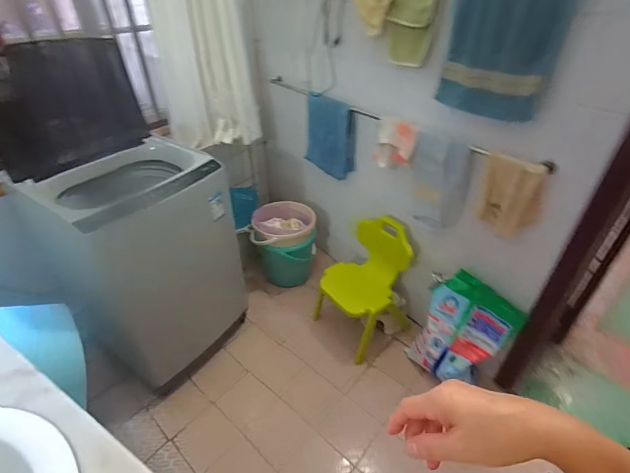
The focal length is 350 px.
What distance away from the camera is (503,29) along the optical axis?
3.151 feet

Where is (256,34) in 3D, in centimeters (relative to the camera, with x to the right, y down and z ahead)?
(-35.1, -120.5, 206.5)

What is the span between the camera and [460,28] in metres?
1.05

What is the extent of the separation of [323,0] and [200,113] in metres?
0.79

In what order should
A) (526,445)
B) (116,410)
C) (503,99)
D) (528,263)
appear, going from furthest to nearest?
(116,410) → (528,263) → (503,99) → (526,445)

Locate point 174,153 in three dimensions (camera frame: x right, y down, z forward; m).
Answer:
(-0.600, -0.354, 1.479)

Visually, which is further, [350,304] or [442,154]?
[350,304]

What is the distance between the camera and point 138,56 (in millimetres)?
1596

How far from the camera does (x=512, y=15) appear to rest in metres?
0.93

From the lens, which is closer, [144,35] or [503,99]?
[503,99]

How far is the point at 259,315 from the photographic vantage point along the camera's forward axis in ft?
6.25

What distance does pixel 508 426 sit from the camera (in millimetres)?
270

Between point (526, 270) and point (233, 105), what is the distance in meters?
1.58

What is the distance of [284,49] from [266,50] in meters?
0.11

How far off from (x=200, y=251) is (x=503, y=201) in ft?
4.07

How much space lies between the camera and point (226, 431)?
1.39 meters

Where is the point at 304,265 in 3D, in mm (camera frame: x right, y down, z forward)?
(-63, 170, 2059)

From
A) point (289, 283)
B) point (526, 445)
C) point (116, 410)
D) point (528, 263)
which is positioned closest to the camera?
point (526, 445)

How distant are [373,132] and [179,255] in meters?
1.02

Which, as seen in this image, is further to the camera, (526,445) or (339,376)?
(339,376)

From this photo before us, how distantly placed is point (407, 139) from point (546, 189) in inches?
20.37

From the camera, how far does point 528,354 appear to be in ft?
5.30

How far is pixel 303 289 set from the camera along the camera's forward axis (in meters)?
2.06
